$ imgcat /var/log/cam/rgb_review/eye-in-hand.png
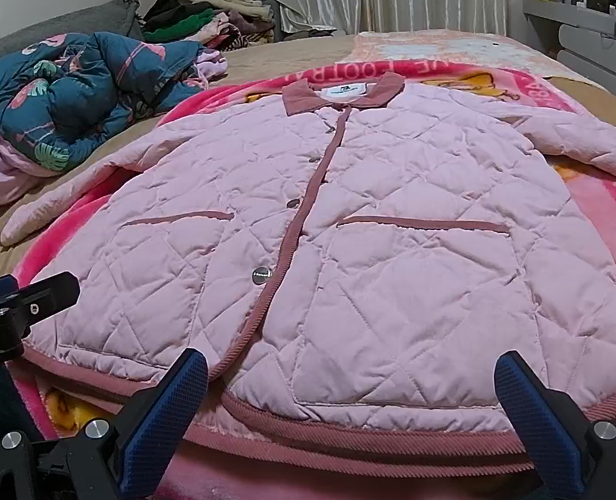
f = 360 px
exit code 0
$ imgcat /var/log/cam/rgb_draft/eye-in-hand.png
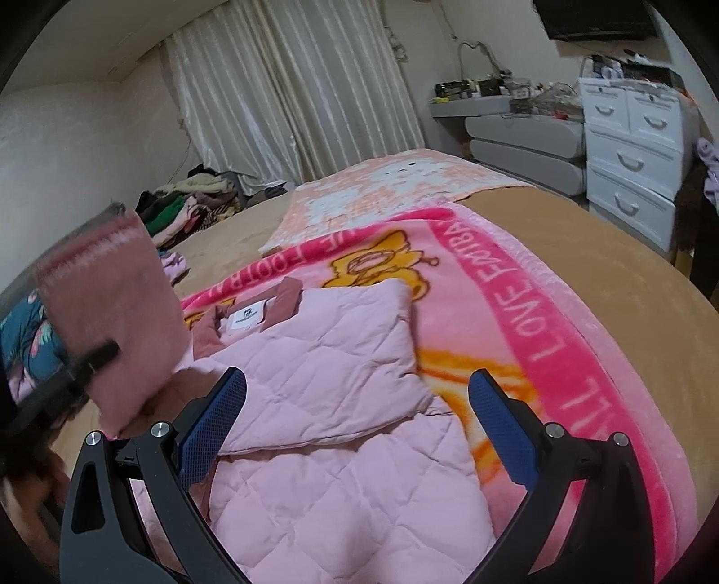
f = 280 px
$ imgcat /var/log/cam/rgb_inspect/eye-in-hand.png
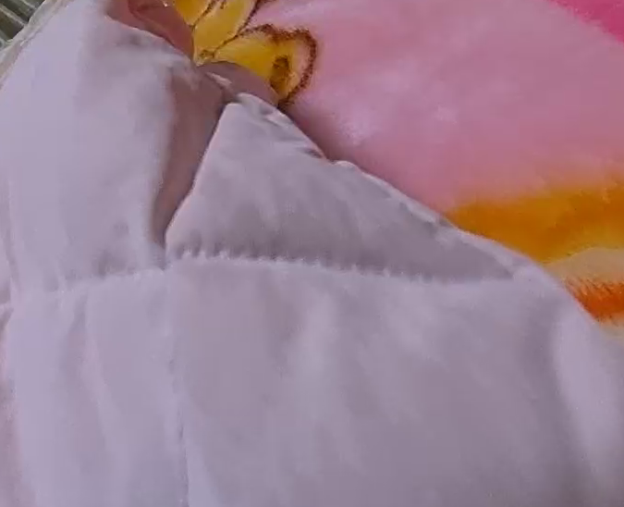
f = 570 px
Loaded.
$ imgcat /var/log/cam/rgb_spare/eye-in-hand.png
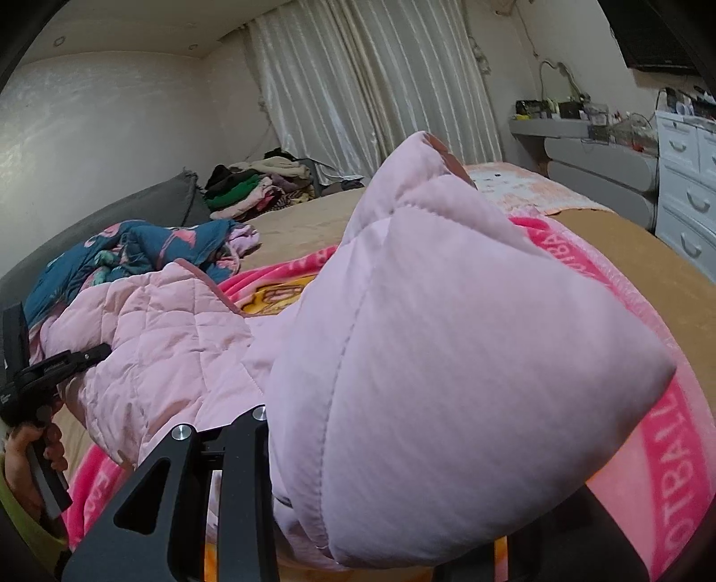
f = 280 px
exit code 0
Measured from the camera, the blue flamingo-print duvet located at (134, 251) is 69.6 centimetres away.
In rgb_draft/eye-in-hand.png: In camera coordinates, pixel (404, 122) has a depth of 221.5 centimetres.
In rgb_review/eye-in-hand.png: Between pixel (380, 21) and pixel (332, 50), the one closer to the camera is pixel (332, 50).
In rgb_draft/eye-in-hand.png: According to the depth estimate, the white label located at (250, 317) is 46.5 centimetres from the camera.
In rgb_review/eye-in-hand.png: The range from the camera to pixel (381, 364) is 16.5 centimetres.
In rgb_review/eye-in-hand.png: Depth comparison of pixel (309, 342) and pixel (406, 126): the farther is pixel (406, 126).
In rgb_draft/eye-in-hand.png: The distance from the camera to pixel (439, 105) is 200.5 centimetres.
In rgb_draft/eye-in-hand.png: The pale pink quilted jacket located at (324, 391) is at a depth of 25.4 centimetres.
